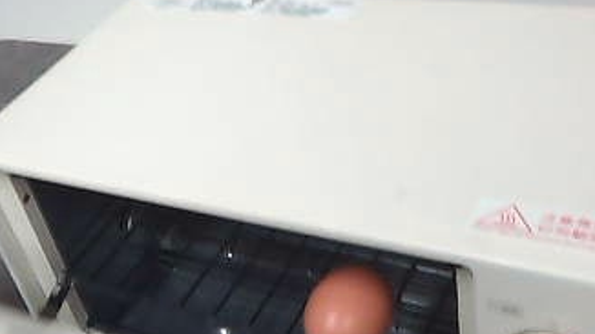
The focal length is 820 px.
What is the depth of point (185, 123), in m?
0.439
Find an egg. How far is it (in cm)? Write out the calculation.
Position in the image: (347, 318)
Endpoints: (303, 314), (393, 314)
Apparent span = 393 − 303 = 90 px
Actual span ≈ 4.6 cm
Distance from the camera = focal length × actual span / apparent span = 820 × 4.6 / 90 = 41.9 cm
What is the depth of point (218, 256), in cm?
61.0
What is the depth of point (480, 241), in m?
0.325
